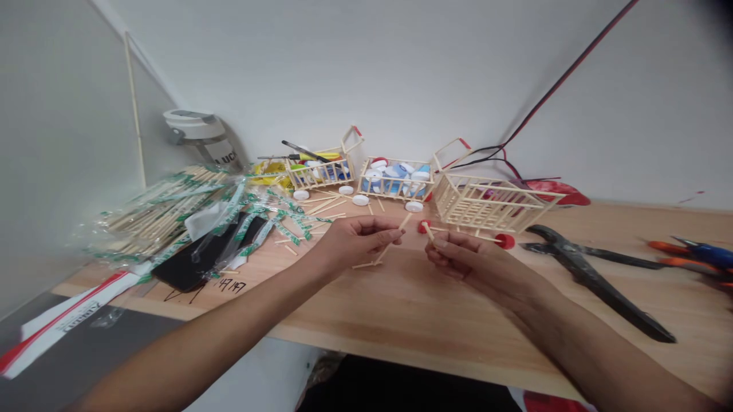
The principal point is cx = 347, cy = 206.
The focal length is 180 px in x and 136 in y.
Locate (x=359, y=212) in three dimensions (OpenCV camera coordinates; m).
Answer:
(0.023, 0.017, 0.363)

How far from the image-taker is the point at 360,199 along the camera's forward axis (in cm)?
35.3

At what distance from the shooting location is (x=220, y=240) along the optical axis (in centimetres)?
30.2

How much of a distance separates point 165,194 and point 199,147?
158 mm

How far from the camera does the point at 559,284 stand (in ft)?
0.853

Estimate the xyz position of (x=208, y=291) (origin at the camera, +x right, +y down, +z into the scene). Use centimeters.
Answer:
(-19.3, 15.6, 25.0)

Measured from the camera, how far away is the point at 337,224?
23.0 centimetres

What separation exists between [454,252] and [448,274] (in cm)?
4.9

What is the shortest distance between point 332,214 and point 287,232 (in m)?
0.093

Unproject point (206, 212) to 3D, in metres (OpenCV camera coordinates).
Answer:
(-0.237, 0.015, 0.304)

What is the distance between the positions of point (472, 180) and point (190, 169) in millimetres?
541

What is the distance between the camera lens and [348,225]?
0.740ft

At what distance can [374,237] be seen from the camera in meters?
0.217

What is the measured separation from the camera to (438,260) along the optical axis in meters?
0.223

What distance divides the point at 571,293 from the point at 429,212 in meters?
0.234

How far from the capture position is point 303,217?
33.9cm

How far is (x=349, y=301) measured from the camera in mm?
238
